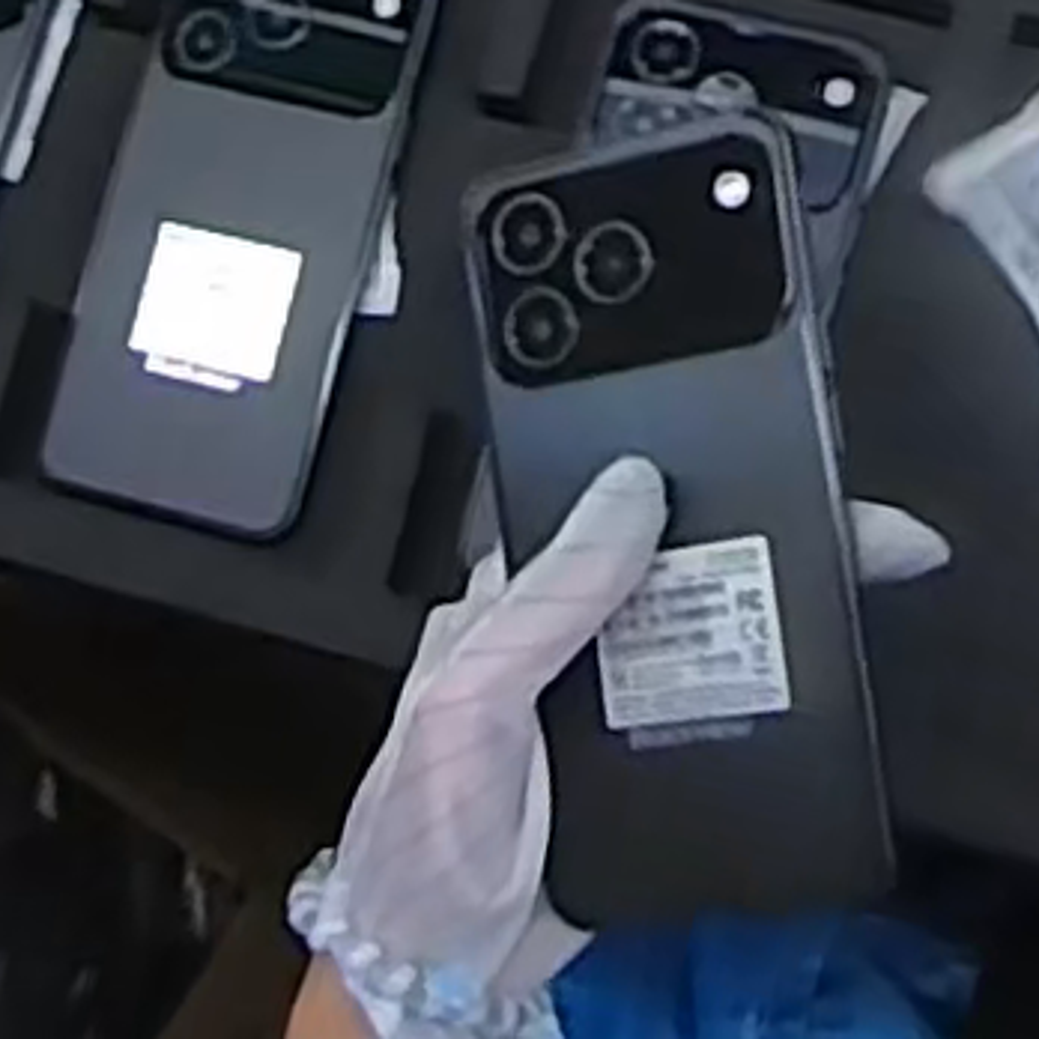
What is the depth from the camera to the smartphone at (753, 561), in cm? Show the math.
Edges: (625, 140), (733, 907)
Actual size parallel to the image plane ≈ 16.1 cm
Size in pixels = √((733 − 625)² + (907 − 140)²) = 775 px
Focal length ≈ 1900 px
Distance from the camera = focal length × actual size / size in pixels = 1900 × 16.1 / 775 = 39.5 cm
